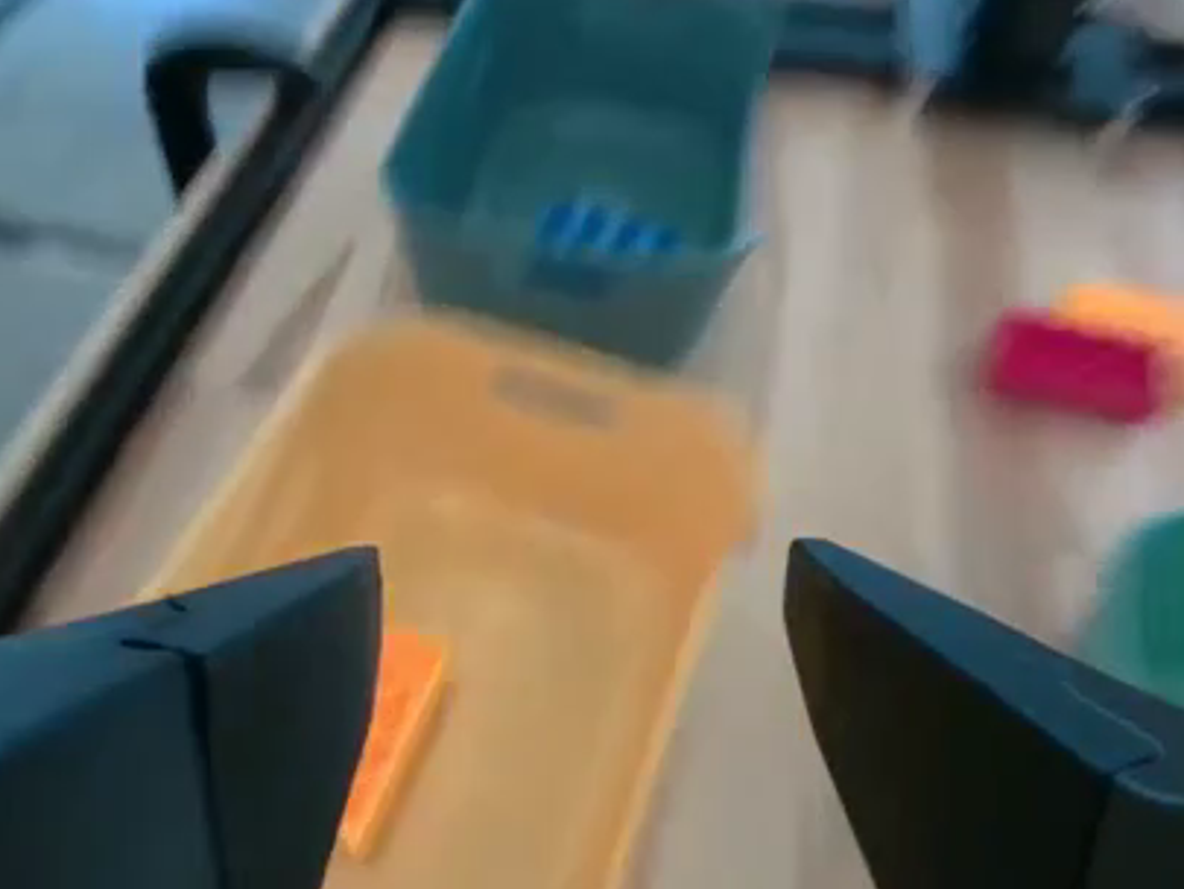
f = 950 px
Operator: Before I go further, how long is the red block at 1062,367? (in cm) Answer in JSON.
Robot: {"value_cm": 7}
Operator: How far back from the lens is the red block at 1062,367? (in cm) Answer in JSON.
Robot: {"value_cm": 38}
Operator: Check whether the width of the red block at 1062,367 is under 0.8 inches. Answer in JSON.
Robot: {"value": false}
